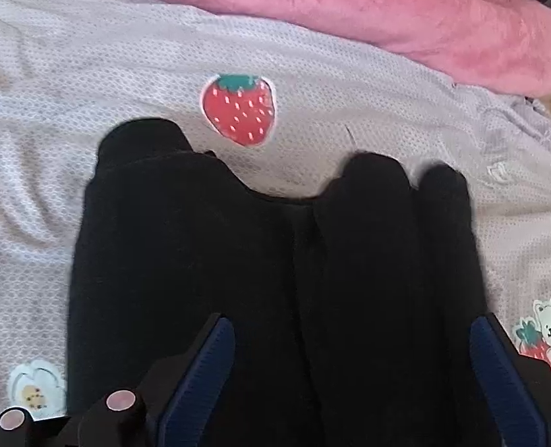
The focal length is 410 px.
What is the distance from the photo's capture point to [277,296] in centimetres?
20.6

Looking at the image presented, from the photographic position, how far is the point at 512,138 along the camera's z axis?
0.437 meters

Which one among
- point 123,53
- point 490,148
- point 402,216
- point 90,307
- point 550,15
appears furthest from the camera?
point 550,15

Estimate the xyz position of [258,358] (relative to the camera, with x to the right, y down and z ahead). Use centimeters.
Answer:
(-1.0, 6.3, 18.3)

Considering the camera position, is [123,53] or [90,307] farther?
[123,53]

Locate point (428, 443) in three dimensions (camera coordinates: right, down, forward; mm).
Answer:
(72, 112, 171)

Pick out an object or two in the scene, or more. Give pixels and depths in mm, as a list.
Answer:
- small black garment [271, 301]: 201 mm

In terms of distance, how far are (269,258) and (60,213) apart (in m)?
0.128

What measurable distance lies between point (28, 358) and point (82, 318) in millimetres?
55

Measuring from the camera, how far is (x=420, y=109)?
0.383 metres

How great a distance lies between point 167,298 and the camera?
0.170 meters

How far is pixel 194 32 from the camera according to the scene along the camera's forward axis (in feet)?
1.080

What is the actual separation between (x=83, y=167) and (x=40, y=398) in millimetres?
138

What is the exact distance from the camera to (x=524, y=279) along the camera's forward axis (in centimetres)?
31.1

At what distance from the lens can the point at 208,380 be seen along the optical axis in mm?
95

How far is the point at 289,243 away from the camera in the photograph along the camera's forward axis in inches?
9.30

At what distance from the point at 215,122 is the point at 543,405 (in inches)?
10.62

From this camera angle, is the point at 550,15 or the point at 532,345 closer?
the point at 532,345
